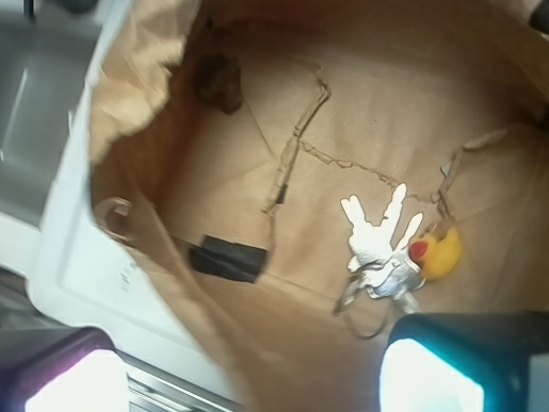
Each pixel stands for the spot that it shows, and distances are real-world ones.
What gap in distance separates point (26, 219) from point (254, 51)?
0.245 meters

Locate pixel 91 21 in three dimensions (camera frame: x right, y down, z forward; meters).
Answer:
(-0.155, -0.158, 0.283)

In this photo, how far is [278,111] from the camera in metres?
0.251

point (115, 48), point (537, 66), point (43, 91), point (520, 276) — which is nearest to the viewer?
point (115, 48)

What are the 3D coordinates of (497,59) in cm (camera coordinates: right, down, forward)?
(14.0, -9.2, 22.5)

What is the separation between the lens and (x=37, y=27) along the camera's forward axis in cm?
29.9

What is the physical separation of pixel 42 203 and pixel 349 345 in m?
0.278

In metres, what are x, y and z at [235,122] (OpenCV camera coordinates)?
(-0.028, -0.059, 0.252)

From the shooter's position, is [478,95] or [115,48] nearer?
[115,48]

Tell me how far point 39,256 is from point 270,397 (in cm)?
23.5

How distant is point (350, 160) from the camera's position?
0.248 m

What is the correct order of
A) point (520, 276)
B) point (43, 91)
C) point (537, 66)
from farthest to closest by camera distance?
point (43, 91), point (520, 276), point (537, 66)

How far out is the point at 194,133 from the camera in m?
0.253

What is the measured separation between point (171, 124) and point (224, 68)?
0.055 metres

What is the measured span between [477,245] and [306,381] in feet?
0.489

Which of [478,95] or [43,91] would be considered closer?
[478,95]

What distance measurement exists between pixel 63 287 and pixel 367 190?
0.809 feet

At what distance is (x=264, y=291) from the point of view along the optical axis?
9.56 inches

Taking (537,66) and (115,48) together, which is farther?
(537,66)

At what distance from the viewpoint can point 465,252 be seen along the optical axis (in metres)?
0.239

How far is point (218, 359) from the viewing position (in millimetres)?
124

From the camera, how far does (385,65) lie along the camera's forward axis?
24.7 cm

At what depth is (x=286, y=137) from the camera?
24.9 cm
